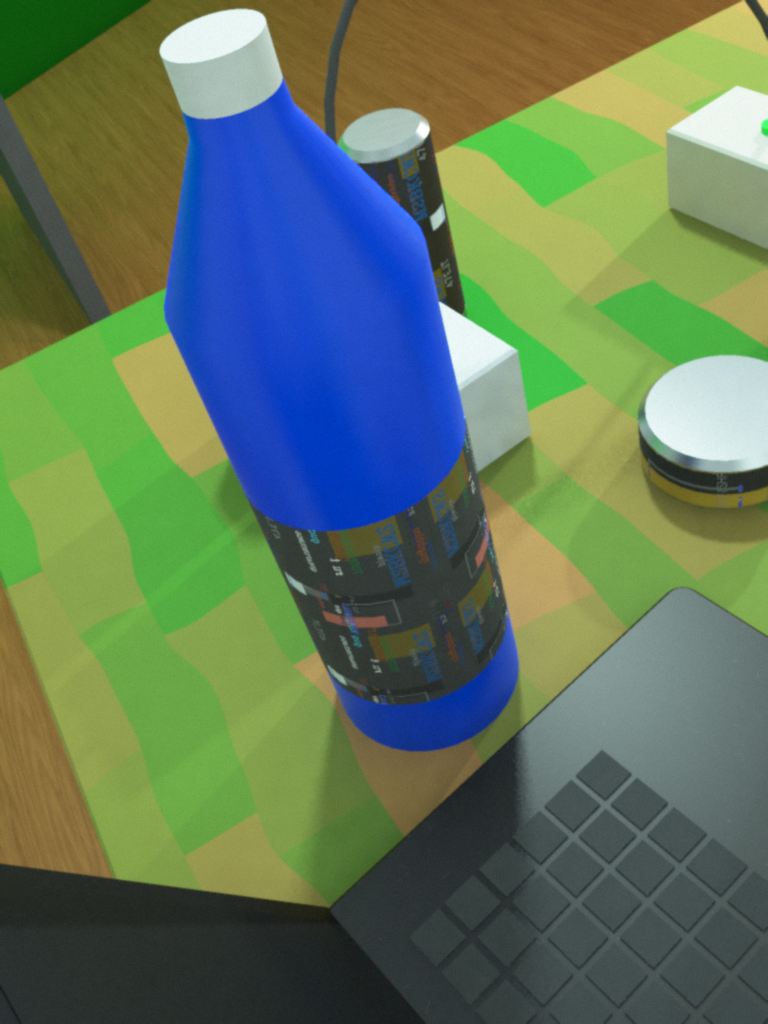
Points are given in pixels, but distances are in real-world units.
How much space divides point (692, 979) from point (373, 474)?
21.6 centimetres

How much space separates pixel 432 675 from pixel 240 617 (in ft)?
0.51

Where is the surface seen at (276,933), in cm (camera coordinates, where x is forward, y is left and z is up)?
(37.7, 3.8, -14.9)

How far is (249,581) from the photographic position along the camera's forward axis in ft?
1.89

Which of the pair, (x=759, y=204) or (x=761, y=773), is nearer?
(x=761, y=773)

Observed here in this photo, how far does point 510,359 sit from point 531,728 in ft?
0.65

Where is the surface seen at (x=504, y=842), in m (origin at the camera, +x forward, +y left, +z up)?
(0.434, -0.049, -0.135)

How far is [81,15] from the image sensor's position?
3.34 m

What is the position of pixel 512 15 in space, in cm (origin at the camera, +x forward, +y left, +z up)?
(285.5, -34.4, 133.1)

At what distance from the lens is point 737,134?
2.150 ft

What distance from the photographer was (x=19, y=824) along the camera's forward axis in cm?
148.9

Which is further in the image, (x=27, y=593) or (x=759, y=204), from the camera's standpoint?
(x=759, y=204)

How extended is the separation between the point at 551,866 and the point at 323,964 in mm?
100

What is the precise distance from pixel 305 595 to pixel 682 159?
0.43 m

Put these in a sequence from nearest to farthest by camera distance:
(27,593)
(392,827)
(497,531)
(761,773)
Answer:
1. (761,773)
2. (392,827)
3. (497,531)
4. (27,593)

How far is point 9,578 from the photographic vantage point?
0.62m

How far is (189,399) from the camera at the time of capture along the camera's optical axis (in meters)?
0.69

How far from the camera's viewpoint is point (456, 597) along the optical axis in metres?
0.42

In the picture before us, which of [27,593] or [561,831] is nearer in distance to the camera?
[561,831]

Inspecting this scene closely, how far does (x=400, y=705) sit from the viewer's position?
45.6 centimetres

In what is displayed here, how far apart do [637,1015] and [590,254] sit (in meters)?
0.48

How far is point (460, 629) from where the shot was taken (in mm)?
430

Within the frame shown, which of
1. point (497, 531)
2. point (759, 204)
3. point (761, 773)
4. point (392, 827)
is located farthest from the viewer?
point (759, 204)
